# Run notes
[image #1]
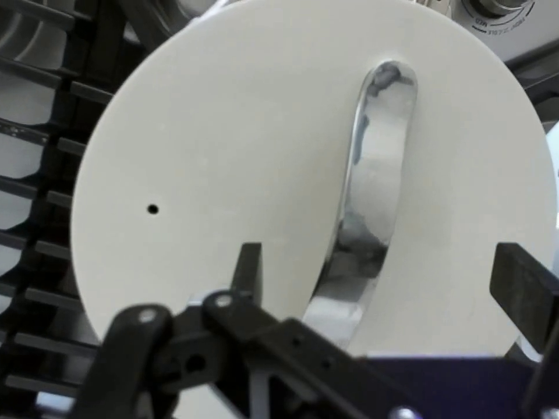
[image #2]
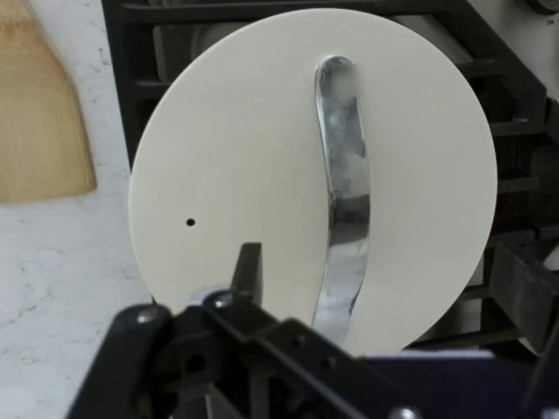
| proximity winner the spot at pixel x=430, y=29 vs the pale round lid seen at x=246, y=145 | pale round lid seen at x=246, y=145 |
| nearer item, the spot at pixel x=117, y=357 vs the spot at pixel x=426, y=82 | spot at pixel x=117, y=357 |
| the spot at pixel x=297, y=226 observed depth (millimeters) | 226 |
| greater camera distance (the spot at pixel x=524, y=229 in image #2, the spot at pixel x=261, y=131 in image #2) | spot at pixel x=524, y=229 in image #2 |
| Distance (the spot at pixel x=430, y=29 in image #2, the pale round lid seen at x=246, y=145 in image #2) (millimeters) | 129 |
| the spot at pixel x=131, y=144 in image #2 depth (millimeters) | 216 |
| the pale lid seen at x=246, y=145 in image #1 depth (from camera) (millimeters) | 160 |
